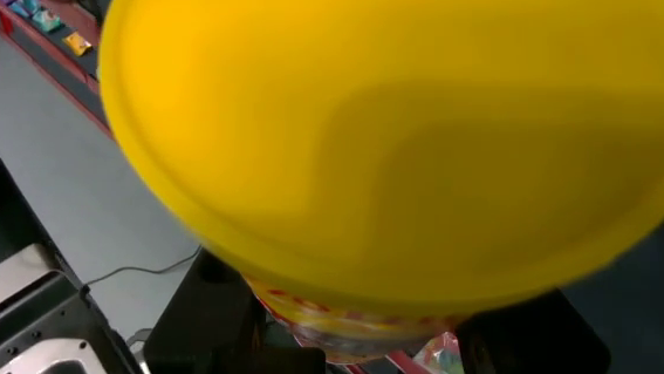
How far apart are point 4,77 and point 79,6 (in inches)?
62.86

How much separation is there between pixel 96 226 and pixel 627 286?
4.903ft

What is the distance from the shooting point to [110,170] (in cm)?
144.6

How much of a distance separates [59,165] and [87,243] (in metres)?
0.37

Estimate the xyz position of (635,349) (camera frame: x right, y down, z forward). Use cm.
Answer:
(21.2, 11.4, 27.9)

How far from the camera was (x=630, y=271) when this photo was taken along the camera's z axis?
306 millimetres

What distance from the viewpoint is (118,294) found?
1.25m

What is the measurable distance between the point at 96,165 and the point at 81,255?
35.0 cm

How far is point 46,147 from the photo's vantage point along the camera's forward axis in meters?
1.50

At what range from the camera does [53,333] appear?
425 millimetres

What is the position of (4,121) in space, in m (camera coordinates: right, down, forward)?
(-1.356, -0.271, 1.554)

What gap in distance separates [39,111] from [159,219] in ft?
2.55

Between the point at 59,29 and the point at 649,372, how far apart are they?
142.0 centimetres

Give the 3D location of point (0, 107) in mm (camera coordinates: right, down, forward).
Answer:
(-1398, -336, 1584)

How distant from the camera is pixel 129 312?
1.22m

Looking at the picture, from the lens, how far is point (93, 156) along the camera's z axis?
1473 mm

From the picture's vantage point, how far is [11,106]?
1586 millimetres

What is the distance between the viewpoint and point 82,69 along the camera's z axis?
3.419ft
